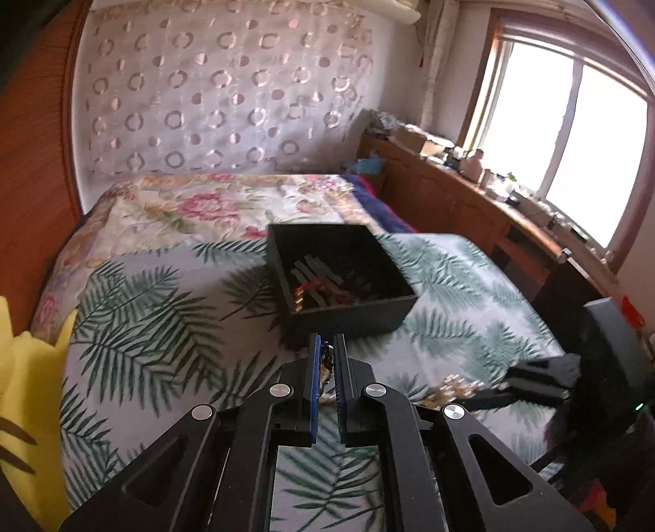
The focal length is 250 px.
depth reading for the point at (421, 332) (cm) ... 27
closest to lens, the point at (265, 263) or the point at (310, 95) ... point at (265, 263)
depth of the point at (363, 80) (cm) ... 163
the point at (317, 65) vs the point at (467, 277) depth delta (cm) ... 104
the point at (188, 93) depth value (cm) ... 121
spatial distance the point at (310, 95) to the point at (188, 93) (cm) ... 93
